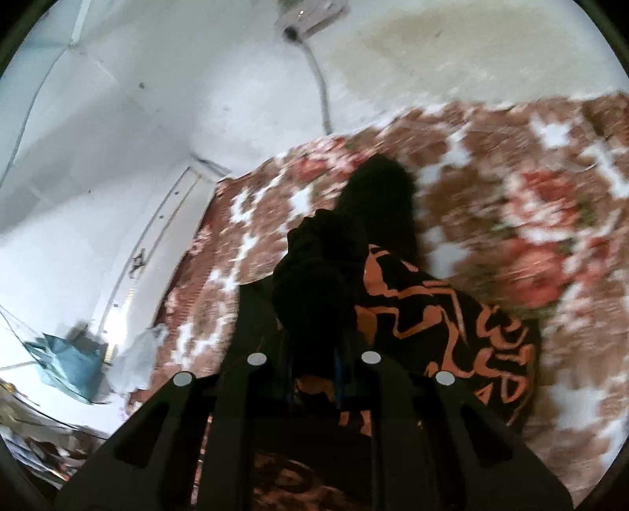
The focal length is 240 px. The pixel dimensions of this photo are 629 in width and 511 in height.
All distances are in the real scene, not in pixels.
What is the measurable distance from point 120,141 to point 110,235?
480mm

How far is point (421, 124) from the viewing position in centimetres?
52.5

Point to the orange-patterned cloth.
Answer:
[451,326]

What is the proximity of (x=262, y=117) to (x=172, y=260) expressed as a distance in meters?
0.763

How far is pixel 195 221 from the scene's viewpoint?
1.097 meters

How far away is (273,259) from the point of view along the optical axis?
0.709m

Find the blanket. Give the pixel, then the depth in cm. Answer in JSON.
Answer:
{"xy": [511, 204], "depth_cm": 36.1}

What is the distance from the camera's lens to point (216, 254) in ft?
2.987

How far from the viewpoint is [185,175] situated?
42.75 inches

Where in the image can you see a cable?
[322,86]

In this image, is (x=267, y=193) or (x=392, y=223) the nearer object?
(x=392, y=223)

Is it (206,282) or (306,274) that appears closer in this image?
(306,274)

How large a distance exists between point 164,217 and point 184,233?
5.33 inches

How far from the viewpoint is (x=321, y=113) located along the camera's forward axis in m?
0.663

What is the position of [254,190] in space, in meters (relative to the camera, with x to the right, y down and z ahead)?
(-0.240, -0.266, 0.938)

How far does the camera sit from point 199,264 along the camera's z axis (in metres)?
0.945

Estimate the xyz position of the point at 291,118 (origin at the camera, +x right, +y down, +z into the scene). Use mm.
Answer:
(-78, -463, 723)

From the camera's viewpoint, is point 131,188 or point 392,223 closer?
point 392,223

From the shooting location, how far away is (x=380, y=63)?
44.3cm

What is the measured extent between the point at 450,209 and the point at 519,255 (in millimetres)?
179

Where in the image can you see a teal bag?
[66, 361]
